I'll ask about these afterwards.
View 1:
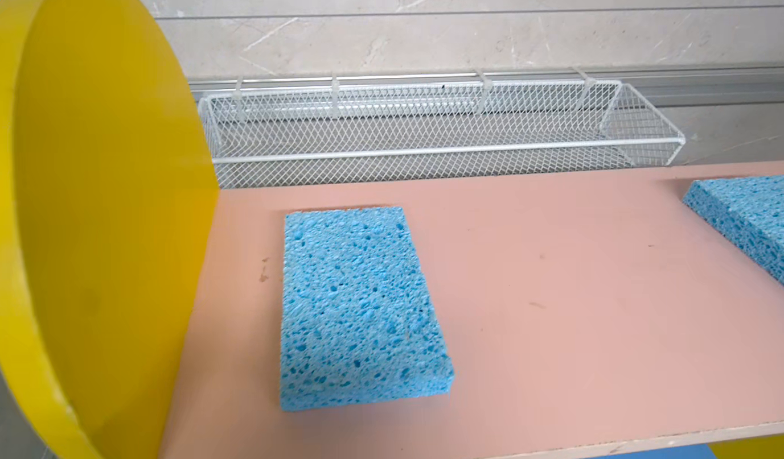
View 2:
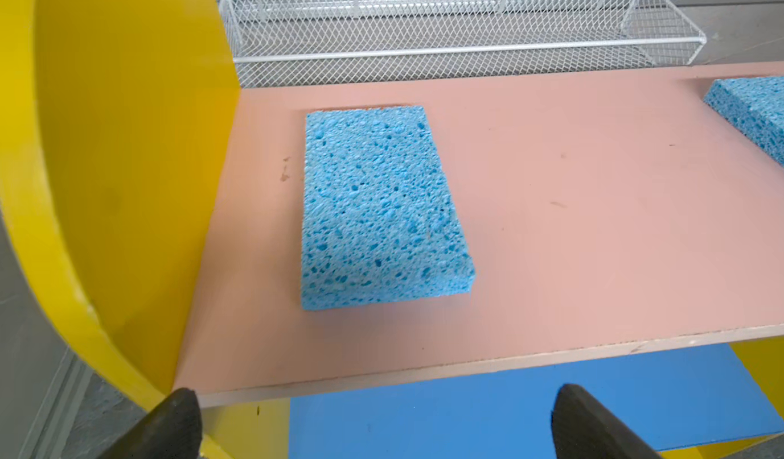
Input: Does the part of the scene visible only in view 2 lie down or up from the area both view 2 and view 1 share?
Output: down
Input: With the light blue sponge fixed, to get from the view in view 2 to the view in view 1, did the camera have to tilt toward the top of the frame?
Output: yes
